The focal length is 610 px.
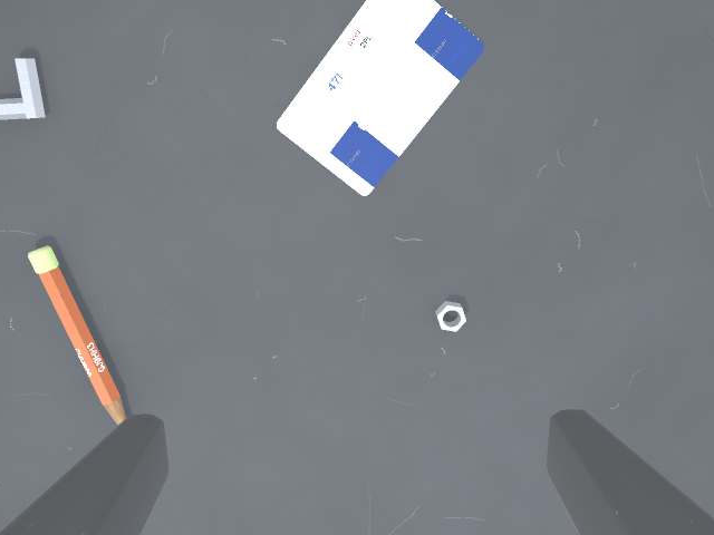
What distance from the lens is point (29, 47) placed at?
0.872ft

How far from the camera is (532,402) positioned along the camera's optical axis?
12.58 inches

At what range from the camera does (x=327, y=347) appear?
1.012ft

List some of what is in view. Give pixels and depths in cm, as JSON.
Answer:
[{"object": "card", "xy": [379, 87], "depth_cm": 27.3}, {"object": "nut", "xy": [454, 323], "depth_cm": 30.2}, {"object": "pencil", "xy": [77, 330], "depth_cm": 29.2}]

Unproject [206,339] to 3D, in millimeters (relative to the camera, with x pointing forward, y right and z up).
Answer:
(306, -76, -37)

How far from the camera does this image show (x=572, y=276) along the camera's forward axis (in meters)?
0.301

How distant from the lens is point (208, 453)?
32.4cm

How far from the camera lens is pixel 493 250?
29.6 cm

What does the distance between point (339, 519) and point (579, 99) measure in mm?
251

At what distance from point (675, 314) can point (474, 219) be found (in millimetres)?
115

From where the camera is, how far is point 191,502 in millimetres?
332

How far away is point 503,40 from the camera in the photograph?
27.0cm

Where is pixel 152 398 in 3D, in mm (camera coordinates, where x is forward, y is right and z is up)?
(315, -107, -69)
